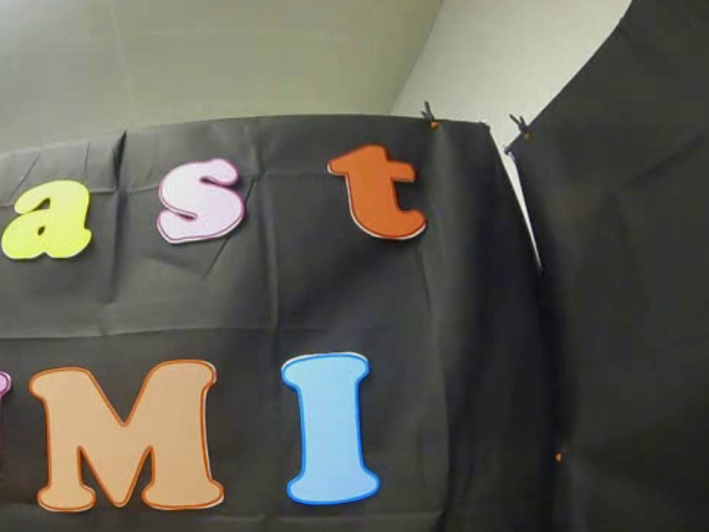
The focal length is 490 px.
Question: How far away does the spot at (294, 189) sit from the point where this was shot, in centimetres?
Answer: 105.2 cm.

Question: How far away from the viewer does the spot at (266, 332) sit, in centimetres?
Answer: 86.7 cm.

Question: In this picture, how far from the camera is the spot at (385, 289), in centimetres?
Answer: 93.7 cm.

Question: Range to the spot at (118, 288), in centimetres?
Answer: 90.1 cm.

Question: please estimate depth for the spot at (133, 205)
I need it in centimetres.
Answer: 102.5 cm.

Question: So how far away from us is the spot at (0, 470) in this picture, in centimetres?
Answer: 64.5 cm.

Question: the camera and the spot at (487, 506) more than 40 cm apart?
Answer: Yes.

